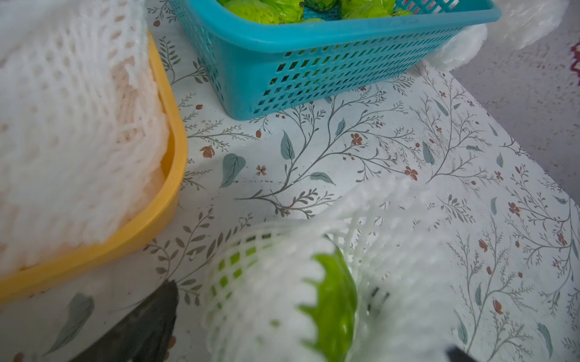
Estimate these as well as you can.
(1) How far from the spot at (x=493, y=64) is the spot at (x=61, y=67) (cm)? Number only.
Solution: 55.9
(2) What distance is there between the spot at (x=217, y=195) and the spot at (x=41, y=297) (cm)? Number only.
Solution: 11.1
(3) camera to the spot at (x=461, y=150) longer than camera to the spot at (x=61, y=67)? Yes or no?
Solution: Yes.
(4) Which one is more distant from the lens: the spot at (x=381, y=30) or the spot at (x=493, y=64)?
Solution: spot at (x=493, y=64)
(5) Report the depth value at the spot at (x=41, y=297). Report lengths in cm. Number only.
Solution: 11.4
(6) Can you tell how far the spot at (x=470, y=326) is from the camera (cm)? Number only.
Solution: 17.7
